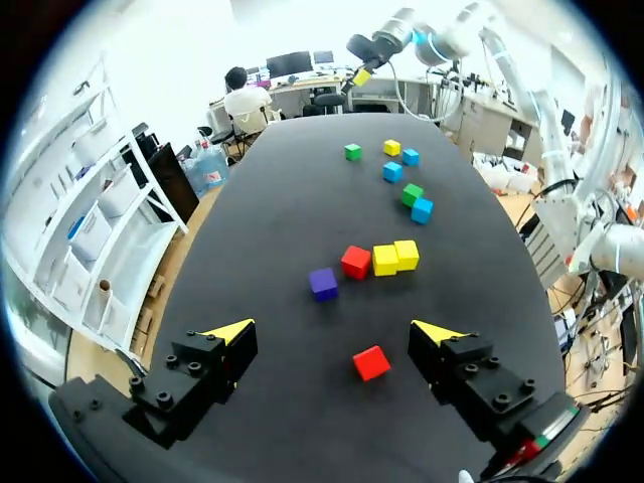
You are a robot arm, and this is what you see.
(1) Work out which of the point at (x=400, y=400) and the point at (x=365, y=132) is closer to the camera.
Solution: point at (x=400, y=400)
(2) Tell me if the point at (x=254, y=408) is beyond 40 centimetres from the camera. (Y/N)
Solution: N
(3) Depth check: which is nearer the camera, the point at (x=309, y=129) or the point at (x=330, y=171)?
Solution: point at (x=330, y=171)
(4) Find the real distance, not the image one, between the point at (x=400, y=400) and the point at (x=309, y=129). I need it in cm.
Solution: 79.1
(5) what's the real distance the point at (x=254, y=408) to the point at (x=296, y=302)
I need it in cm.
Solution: 15.7
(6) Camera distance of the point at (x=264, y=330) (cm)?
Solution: 25.7
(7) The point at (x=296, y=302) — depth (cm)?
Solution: 28.1
